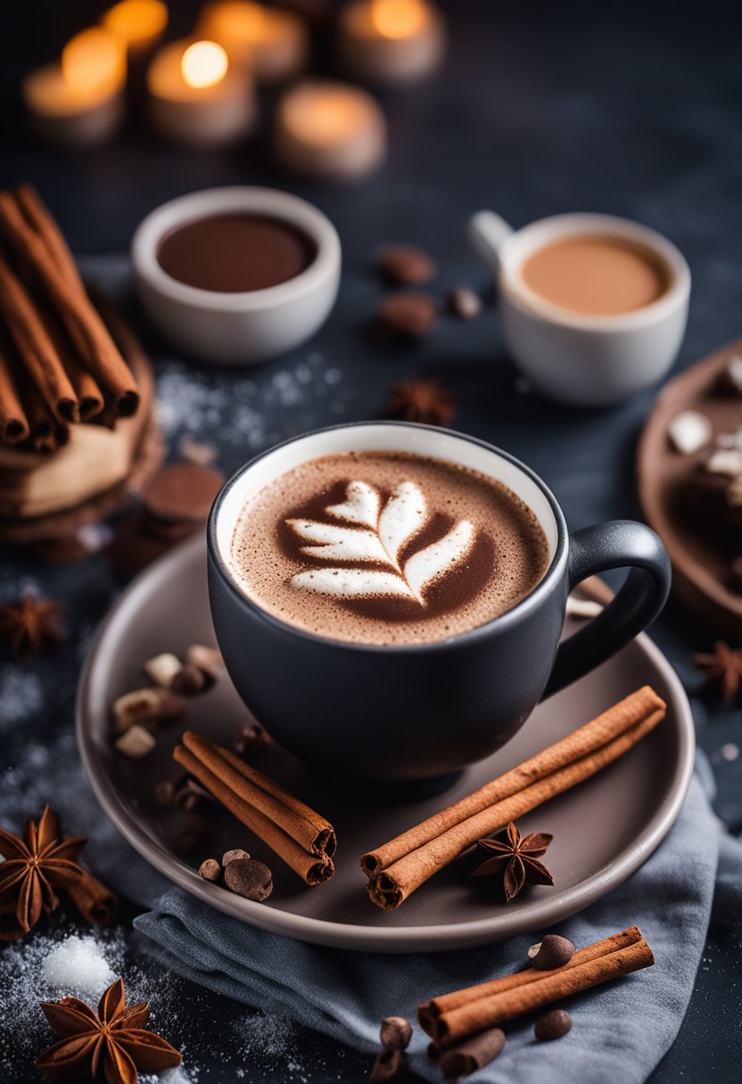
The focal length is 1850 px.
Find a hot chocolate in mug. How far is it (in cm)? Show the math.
Position in the image: (410, 678)
Endpoints: (211, 613), (664, 601)
Span in the image = sqrt((664 - 211)**2 + (613 - 601)**2) = 453 px
Physical span ~ 11.1 cm
Distance = focal length * physical span / span in the image = 1850 * 11.1 / 453 = 45.3 cm
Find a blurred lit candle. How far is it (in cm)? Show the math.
Position in the image: (79, 90)
Endpoints: (50, 139), (111, 35)
Span in the image = sqrt((111 - 50)**2 + (139 - 35)**2) = 121 px
Physical span ~ 5.2 cm
Distance = focal length * physical span / span in the image = 1850 * 5.2 / 121 = 79.5 cm
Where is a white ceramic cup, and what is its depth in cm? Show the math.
Position in the image: (577, 336)
Endpoints: (469, 224), (664, 373)
Span in the image = sqrt((664 - 469)**2 + (373 - 224)**2) = 245 px
Physical span ~ 8.4 cm
Distance = focal length * physical span / span in the image = 1850 * 8.4 / 245 = 63.4 cm
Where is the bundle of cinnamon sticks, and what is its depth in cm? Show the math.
Position in the image: (507, 798)
Endpoints: (366, 889), (662, 701)
Span in the image = sqrt((662 - 366)**2 + (889 - 701)**2) = 351 px
Physical span ~ 8.9 cm
Distance = focal length * physical span / span in the image = 1850 * 8.9 / 351 = 46.9 cm
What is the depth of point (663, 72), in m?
0.880
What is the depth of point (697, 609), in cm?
56.3
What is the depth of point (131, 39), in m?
0.857
